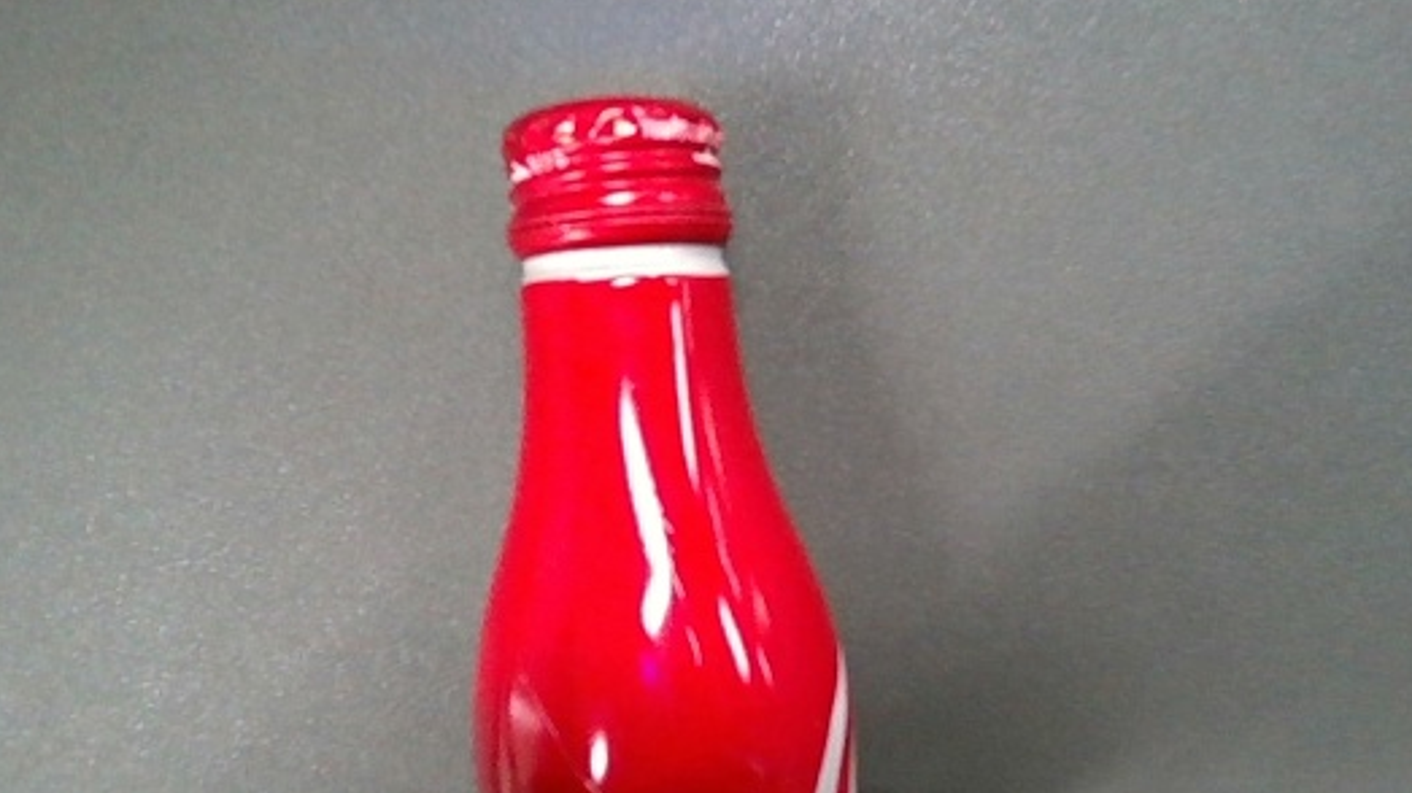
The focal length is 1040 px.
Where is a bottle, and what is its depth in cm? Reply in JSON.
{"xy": [662, 726], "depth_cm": 11.5}
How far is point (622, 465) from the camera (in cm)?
11.9
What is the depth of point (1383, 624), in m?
0.161
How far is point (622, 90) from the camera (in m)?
0.156
